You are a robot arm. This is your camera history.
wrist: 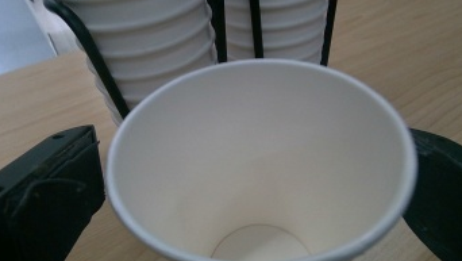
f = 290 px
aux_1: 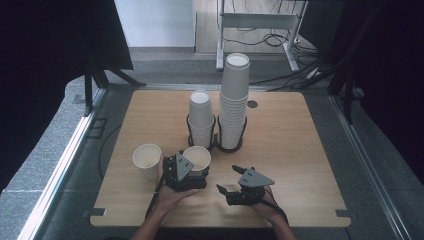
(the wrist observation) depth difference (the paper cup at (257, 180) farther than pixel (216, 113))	1.0 inches.
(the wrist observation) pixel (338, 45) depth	14.1 inches.
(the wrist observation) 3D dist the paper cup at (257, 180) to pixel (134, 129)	2.7 inches.
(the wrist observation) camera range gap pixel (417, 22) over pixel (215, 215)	9.5 inches.
